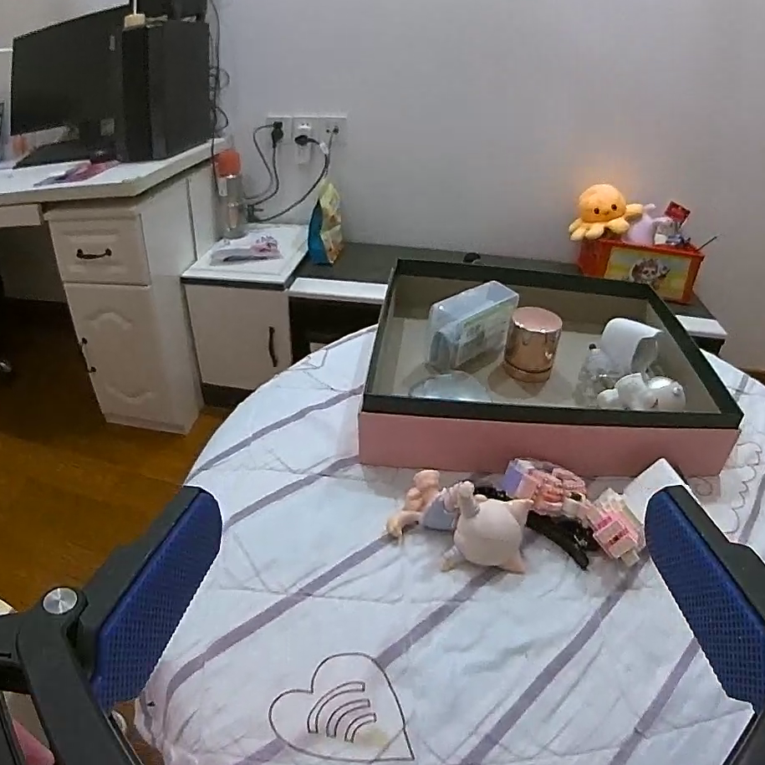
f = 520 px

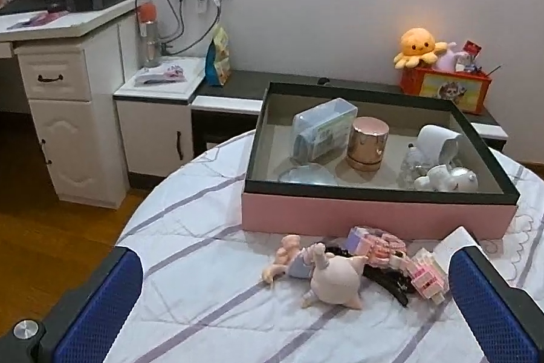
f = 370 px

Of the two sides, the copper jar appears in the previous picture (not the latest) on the right.
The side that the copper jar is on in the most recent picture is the right.
